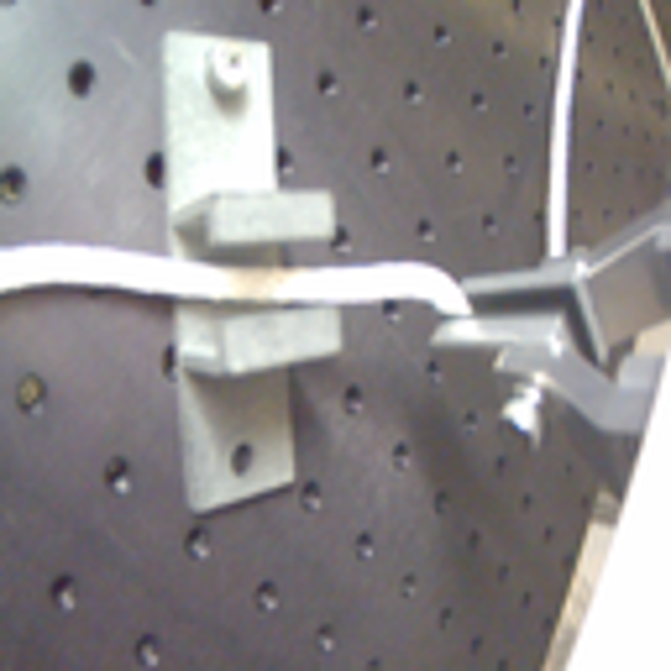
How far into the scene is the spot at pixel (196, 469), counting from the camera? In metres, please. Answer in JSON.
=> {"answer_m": 0.127}
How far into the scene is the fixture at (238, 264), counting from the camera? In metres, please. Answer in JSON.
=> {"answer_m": 0.131}
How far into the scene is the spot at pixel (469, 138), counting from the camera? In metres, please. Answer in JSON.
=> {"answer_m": 0.192}
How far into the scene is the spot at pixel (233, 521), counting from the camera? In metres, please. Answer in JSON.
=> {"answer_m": 0.137}
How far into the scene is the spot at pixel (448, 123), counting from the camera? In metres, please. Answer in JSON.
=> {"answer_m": 0.185}
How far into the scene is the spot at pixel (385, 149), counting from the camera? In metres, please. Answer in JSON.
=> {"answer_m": 0.167}
